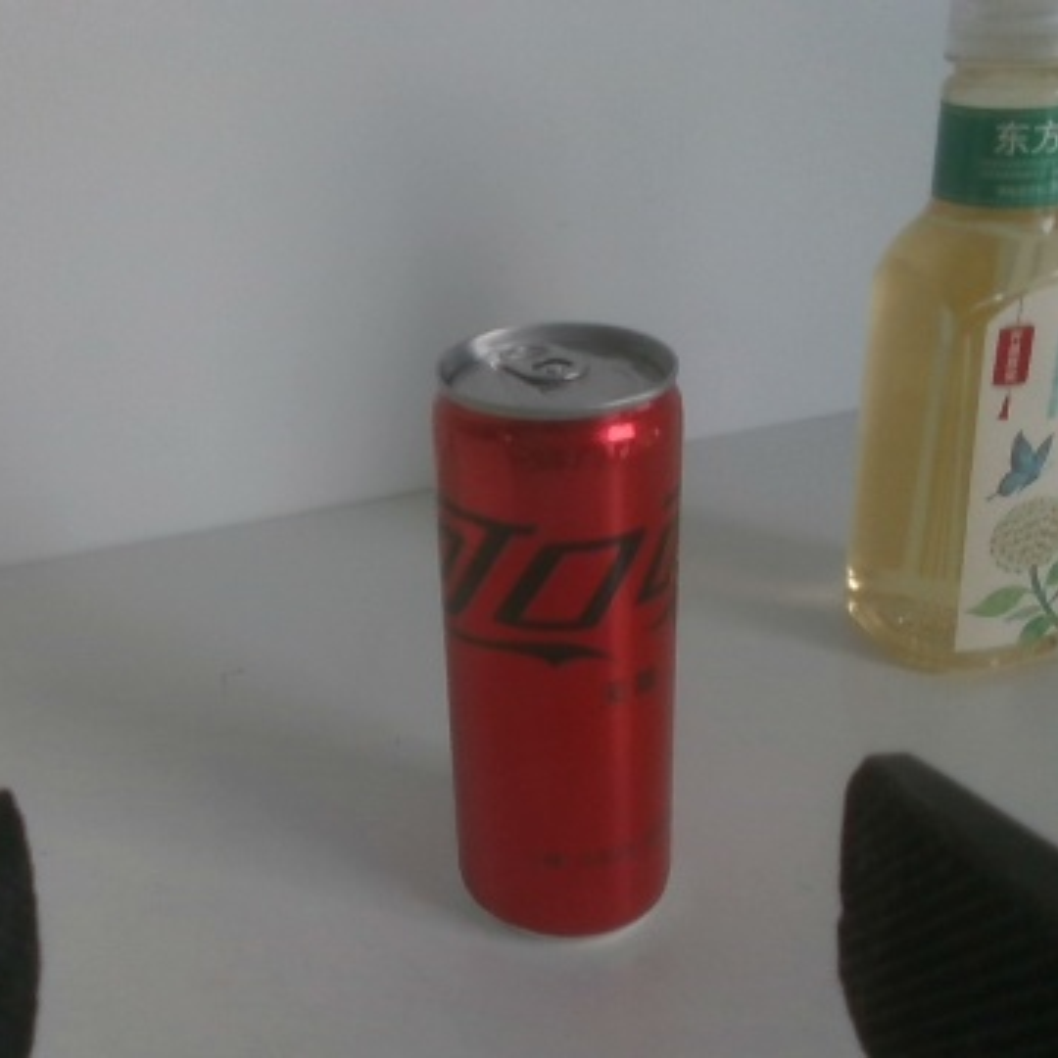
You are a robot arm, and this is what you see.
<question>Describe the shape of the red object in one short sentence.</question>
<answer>It is a tall, slim cylinder.</answer>
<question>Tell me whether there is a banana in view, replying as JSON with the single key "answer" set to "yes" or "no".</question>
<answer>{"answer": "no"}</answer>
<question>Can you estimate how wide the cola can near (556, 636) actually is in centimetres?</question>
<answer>Maybe 5.3 centimetres.</answer>
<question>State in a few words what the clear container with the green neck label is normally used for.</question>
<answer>Holding a drink</answer>
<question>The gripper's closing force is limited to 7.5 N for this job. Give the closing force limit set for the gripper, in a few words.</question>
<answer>7.5 N</answer>
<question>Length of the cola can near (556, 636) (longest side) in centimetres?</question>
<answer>It's 15.8 centimetres long.</answer>
